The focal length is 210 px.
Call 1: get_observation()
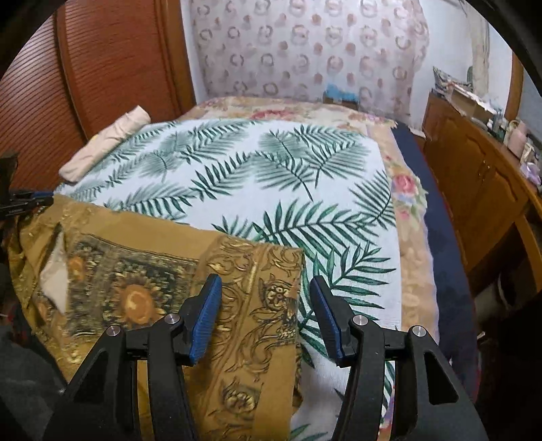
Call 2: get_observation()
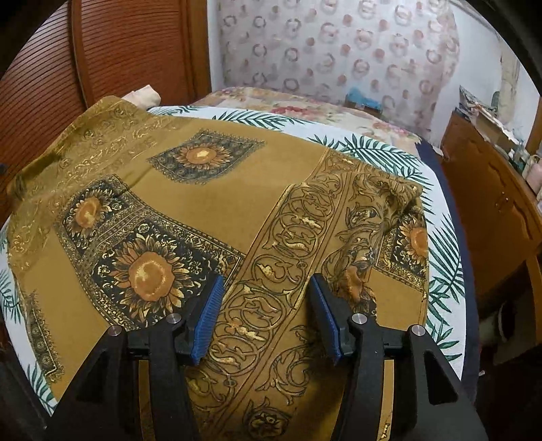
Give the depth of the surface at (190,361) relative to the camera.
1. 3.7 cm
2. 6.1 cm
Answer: 2. 6.1 cm
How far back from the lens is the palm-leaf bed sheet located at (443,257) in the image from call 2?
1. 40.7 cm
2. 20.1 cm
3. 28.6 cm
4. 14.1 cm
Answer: 4. 14.1 cm
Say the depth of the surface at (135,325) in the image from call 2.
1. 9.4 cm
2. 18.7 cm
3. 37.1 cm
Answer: 1. 9.4 cm
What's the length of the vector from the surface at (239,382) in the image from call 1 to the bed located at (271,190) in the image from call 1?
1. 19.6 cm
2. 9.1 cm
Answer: 1. 19.6 cm
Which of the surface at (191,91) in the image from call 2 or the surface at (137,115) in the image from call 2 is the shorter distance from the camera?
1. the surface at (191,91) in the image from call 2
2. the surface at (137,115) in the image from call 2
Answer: 2. the surface at (137,115) in the image from call 2
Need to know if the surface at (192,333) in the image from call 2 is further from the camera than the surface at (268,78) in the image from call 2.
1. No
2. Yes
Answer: 1. No
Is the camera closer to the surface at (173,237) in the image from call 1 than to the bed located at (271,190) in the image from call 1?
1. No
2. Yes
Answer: 2. Yes
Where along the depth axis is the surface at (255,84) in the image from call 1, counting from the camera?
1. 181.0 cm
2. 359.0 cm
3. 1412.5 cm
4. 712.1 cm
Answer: 1. 181.0 cm
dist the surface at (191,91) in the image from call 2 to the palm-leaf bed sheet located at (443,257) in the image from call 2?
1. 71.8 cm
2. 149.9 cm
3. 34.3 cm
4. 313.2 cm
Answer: 2. 149.9 cm
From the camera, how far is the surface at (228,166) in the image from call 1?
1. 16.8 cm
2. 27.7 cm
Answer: 2. 27.7 cm
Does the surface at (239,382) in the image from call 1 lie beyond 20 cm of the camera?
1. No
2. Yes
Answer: 1. No
